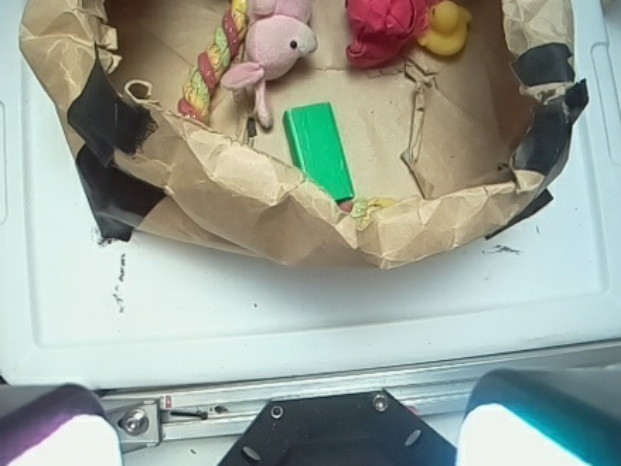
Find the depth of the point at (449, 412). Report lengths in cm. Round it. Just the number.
28

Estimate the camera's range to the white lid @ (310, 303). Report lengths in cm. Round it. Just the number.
29

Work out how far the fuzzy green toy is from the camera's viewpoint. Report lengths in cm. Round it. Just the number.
No fuzzy green toy in this image.

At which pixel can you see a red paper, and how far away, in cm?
(386, 12), 26 centimeters

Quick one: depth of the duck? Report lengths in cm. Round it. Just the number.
29

